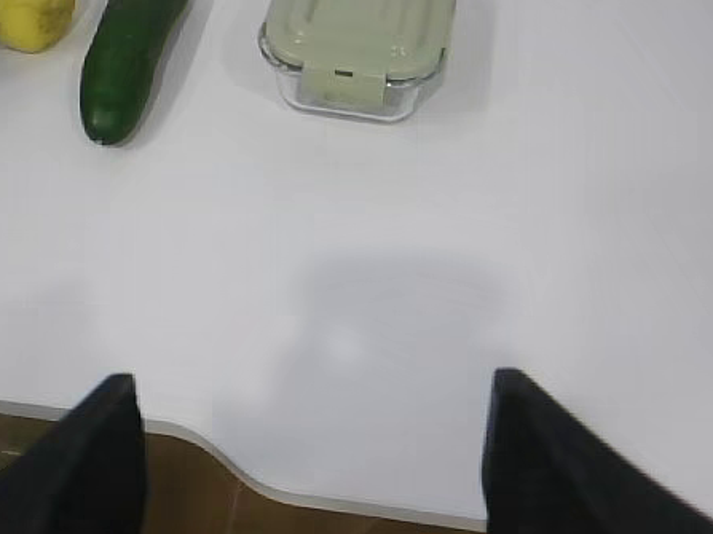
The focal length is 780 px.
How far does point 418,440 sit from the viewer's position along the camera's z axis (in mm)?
359

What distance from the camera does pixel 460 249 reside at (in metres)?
0.422

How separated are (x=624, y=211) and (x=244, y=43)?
25.8 centimetres

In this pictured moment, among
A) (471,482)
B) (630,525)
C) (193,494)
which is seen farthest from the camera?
(193,494)

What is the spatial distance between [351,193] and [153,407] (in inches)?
6.36

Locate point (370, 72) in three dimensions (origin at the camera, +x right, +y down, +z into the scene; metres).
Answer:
(0.008, -0.106, 0.424)

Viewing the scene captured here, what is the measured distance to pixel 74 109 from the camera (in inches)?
18.49

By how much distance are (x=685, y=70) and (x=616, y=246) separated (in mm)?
154

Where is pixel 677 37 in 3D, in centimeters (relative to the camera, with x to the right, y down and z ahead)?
(20.9, -15.0, 52.4)

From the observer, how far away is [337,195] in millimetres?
440

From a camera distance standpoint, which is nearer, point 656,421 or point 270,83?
point 656,421

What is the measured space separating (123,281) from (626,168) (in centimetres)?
28.8

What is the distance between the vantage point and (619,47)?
1.699 ft

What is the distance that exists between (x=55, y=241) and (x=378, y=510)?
8.66 inches

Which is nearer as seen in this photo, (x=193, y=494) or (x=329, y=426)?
(x=329, y=426)

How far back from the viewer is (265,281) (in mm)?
405

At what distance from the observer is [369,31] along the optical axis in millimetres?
434

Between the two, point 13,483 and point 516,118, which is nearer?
point 13,483

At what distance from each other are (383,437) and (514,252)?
0.128 metres

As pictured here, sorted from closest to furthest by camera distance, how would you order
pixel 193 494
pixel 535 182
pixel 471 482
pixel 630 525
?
pixel 630 525, pixel 471 482, pixel 535 182, pixel 193 494

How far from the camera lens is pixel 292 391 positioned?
37.0 centimetres

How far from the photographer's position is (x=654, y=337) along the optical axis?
395 mm

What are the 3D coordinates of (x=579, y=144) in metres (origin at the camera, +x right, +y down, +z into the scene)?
(0.131, -0.072, 0.468)
